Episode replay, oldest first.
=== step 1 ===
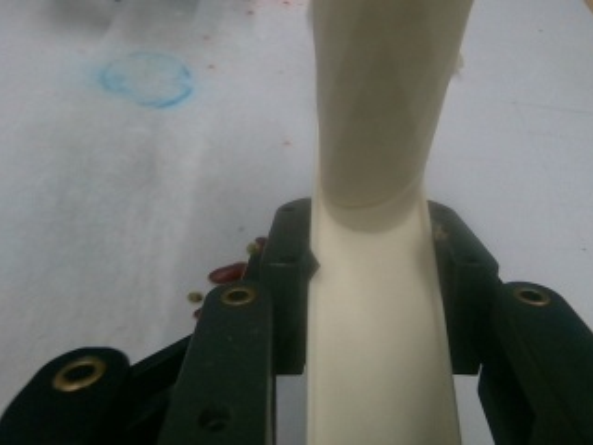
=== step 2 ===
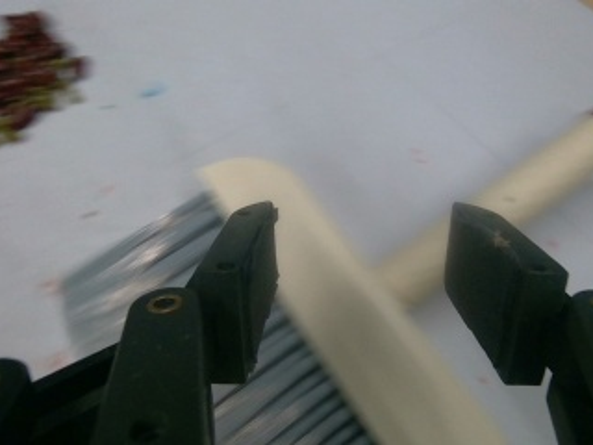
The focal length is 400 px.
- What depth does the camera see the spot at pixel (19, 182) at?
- 18.7 centimeters
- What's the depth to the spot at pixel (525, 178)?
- 17.1 centimeters
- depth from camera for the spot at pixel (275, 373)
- 14.2 centimeters
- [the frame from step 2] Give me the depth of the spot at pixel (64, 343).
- 15.5 centimeters
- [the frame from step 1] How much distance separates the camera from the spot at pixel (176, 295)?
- 16.1 centimeters
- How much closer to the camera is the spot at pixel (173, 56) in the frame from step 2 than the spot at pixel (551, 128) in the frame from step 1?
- 3.7 centimeters
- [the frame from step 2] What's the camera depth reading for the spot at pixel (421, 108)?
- 21.0 centimeters
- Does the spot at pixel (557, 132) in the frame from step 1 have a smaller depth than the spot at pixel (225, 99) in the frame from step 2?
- no
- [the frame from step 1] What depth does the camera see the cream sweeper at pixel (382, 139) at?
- 8.0 centimeters
